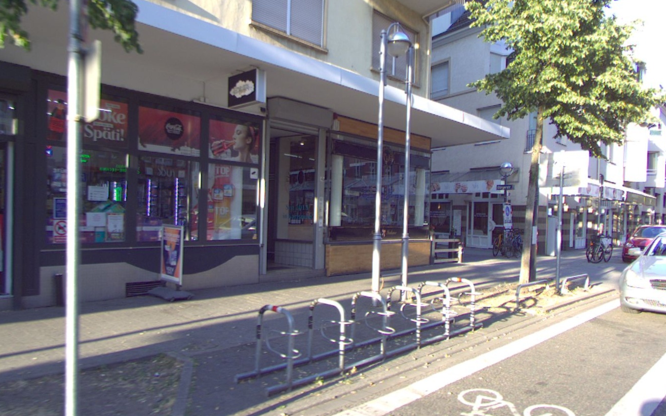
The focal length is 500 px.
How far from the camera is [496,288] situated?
1104 cm

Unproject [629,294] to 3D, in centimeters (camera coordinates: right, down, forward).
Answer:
(472, 134, 834)

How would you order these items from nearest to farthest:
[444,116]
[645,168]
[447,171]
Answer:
1. [444,116]
2. [447,171]
3. [645,168]

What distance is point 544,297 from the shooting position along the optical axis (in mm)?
9576

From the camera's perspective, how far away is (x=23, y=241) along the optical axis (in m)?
6.64

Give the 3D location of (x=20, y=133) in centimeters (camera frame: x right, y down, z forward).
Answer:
(-427, -98, 661)

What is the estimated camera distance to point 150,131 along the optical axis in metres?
8.20

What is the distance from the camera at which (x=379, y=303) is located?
823cm

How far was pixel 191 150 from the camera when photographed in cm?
881

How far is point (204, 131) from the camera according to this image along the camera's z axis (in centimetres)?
898

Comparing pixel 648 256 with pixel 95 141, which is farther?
pixel 648 256

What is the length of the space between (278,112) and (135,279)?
13.7 feet

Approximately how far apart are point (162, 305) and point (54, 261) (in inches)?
65.1

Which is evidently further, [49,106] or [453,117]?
[453,117]

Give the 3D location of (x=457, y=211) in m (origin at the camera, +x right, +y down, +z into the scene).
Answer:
(6.11, 0.19, 25.47)

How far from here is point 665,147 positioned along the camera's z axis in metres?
37.9

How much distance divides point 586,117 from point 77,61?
997 centimetres

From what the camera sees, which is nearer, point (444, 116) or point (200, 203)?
point (200, 203)

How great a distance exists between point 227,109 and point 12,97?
144 inches

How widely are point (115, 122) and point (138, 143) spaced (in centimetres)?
45

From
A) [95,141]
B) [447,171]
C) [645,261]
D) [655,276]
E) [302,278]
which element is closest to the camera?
[95,141]

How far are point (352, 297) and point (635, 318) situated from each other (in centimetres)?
439

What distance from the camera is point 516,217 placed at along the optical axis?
22.6m
